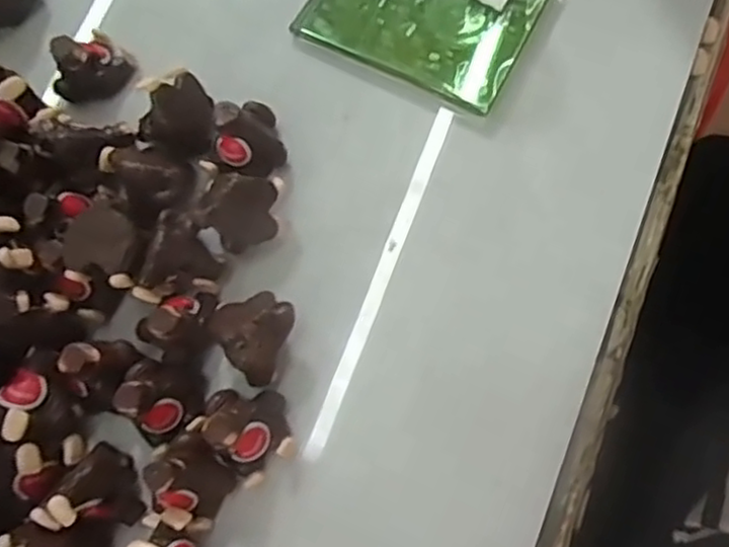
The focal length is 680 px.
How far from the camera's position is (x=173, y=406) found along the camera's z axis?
18.5 cm

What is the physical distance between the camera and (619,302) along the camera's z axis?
19.5 centimetres

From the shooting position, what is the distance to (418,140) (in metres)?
0.210

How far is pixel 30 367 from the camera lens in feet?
0.606

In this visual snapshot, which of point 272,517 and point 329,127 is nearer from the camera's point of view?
point 272,517

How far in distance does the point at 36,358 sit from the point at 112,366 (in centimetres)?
1.9

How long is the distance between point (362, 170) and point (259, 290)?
4.8 centimetres

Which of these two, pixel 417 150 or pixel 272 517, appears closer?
pixel 272 517

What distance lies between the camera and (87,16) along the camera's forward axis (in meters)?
0.232

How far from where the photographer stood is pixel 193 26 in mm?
227

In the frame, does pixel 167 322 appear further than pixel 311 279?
No

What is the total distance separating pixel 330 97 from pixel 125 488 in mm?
126

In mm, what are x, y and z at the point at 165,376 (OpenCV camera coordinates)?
(-53, 27, 185)

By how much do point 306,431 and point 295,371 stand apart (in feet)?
0.055

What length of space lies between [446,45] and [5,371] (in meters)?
0.154

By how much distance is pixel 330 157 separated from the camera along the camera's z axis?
0.211 m

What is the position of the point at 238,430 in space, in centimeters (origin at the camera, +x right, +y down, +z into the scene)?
(-3.2, 3.9, 17.5)

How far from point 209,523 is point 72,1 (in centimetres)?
17.5

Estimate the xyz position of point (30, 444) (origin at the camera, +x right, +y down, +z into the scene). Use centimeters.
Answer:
(-8.4, 4.3, 17.9)

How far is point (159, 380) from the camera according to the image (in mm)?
184

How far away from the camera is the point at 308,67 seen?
21.7cm
